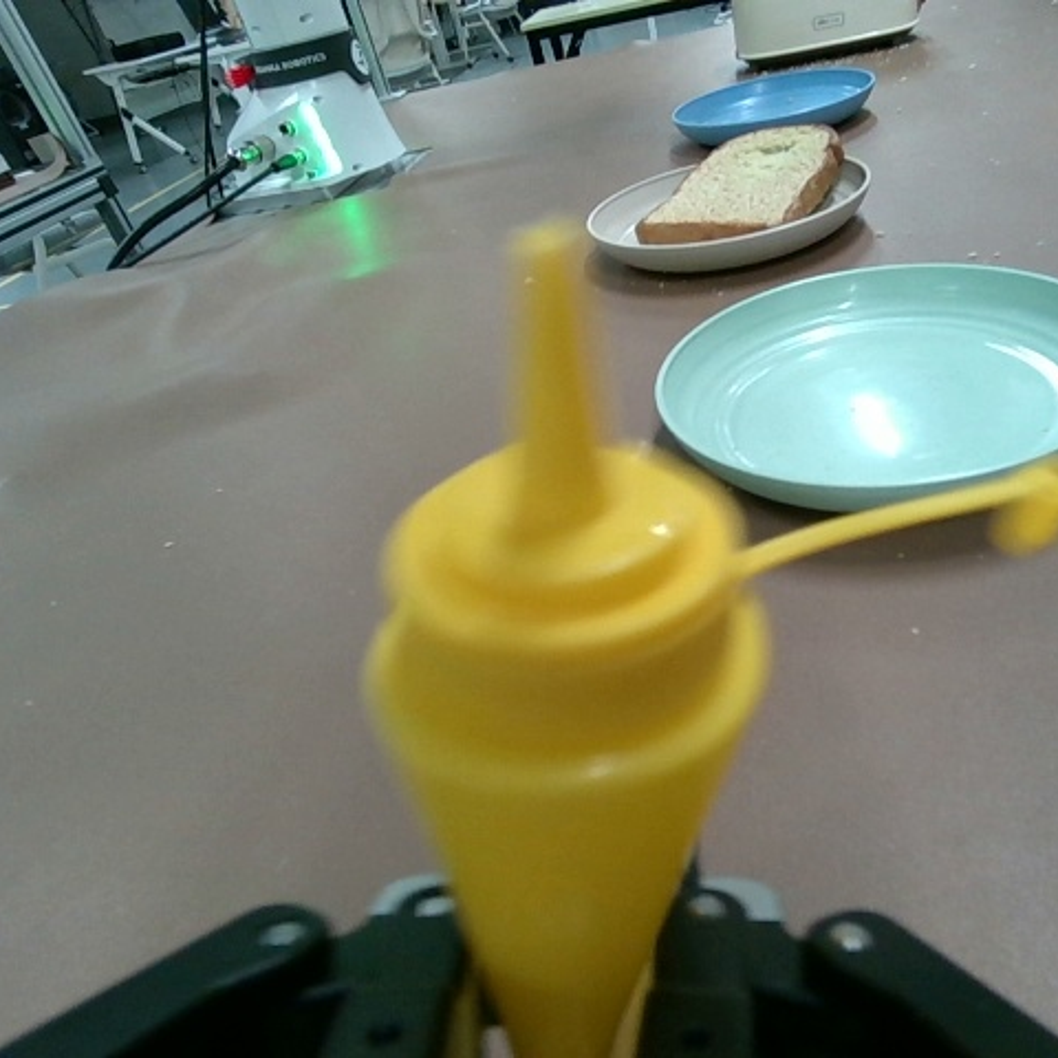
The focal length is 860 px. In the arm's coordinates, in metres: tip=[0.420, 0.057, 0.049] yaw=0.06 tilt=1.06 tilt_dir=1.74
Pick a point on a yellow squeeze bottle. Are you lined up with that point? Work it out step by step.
Yellow squeeze bottle: at (567, 673)
Spot straight below the gripper: (656, 983)
Gap right in the image ≈ 0.018 m (as if seen from straight overhead; perspective puts the point's pixel left of the landing spot)
Gap up in the image ≈ -0.035 m (as if seen from straight overhead; perspective puts the point's pixel above the landing spot)
Image right, in the arm's axes = (cos(yaw), sin(yaw)) = (cos(0.06), sin(0.06)) = (0.998, 0.060)
Image up, in the arm's axes = (-sin(yaw), cos(yaw)) = (-0.060, 0.998)
Move = gap right * image right + gap up * image up = 0.018 * (0.998, 0.060) + (-0.035) * (-0.060, 0.998) = (0.020, -0.034) m
New position = tip + move = (0.420, 0.057) + (0.020, -0.034) = (0.440, 0.023) m
Length of the move = sqrt(0.020^2 + (-0.034)^2) = 0.039 m
Lined up (within 0.02 m)? 0.039 >= 0.02, so no
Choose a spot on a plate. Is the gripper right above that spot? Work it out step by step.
Plate: at (847, 391)
Spot straight below the gripper: (656, 983)
Gap right in the image ≈ 0.095 m
Gap up in the image ≈ 0.253 m
Image right, in the arm's axes = (cos(yaw), sin(yaw)) = (cos(0.06), sin(0.06)) = (0.998, 0.060)
Image up, in the arm's axes = (-sin(yaw), cos(yaw)) = (-0.060, 0.998)
Move = gap right * image right + gap up * image up = 0.095 * (0.998, 0.060) + 0.253 * (-0.060, 0.998) = (0.080, 0.258) m
New position = tip + move = (0.420, 0.057) + (0.080, 0.258) = (0.500, 0.315) m
Length of the move = sqrt(0.080^2 + 0.258^2) = 0.270 m
Lined up (within 0.02 m)? 0.270 >= 0.02, so no
